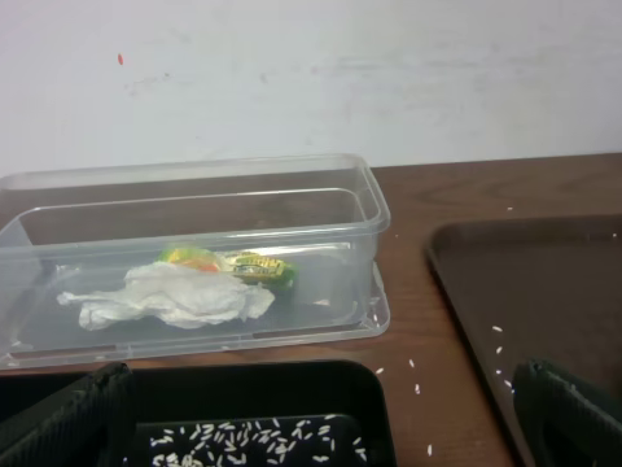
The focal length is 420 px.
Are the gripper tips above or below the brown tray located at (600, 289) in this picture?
Below

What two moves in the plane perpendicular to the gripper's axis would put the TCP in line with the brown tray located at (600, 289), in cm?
Right: 24.3 cm, down: 13.2 cm

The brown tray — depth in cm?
Roughly 36.4 cm

